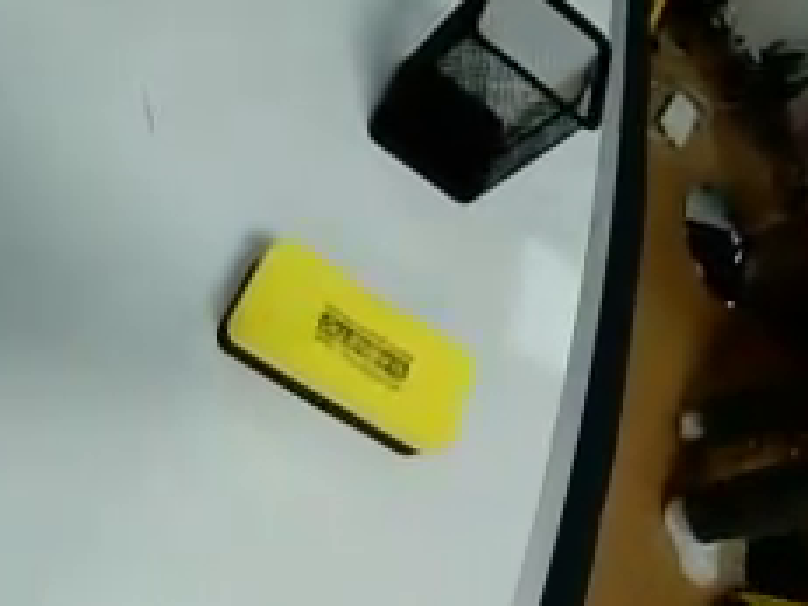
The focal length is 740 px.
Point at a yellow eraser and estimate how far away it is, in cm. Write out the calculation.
Pixel: (306, 324)
Edges: (246, 286), (460, 418)
Apparent span = sqrt((460 - 246)^2 + (418 - 286)^2) = 251 px
Actual span: about 11.0 cm
Depth = focal length * actual span / apparent span = 740 * 11.0 / 251 = 32.4 cm
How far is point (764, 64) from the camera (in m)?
2.435
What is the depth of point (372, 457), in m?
0.322
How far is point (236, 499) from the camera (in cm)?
29.0
